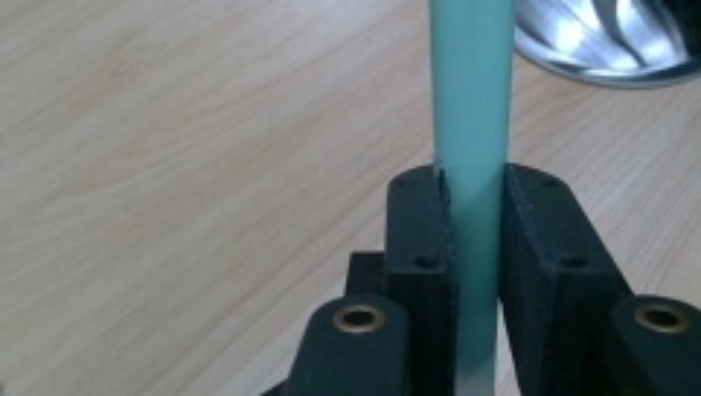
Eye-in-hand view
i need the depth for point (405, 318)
7.2 cm
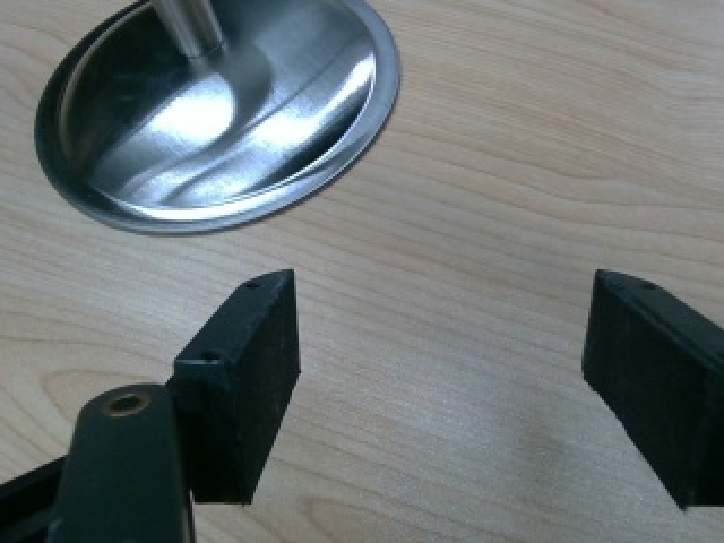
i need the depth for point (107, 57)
20.9 cm
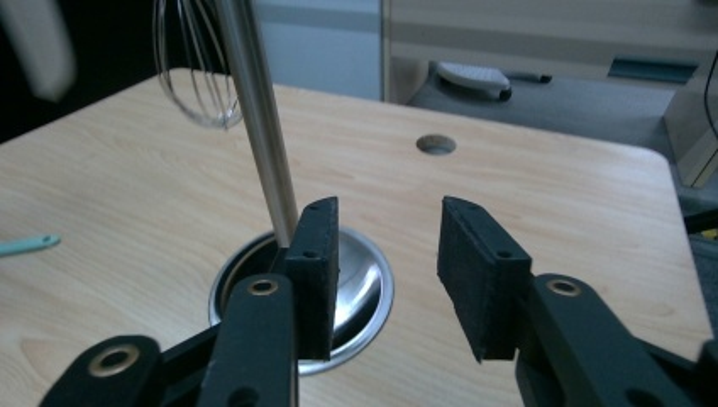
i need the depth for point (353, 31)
147.0 cm
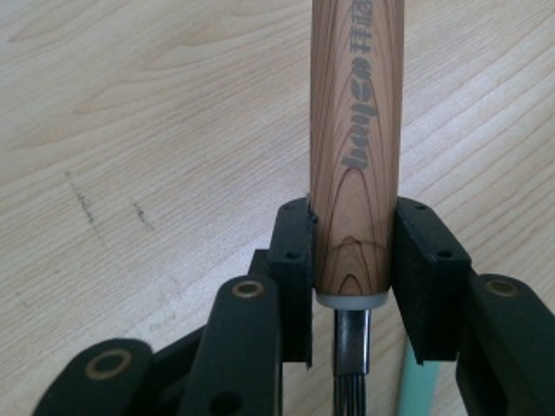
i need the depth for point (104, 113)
19.6 cm
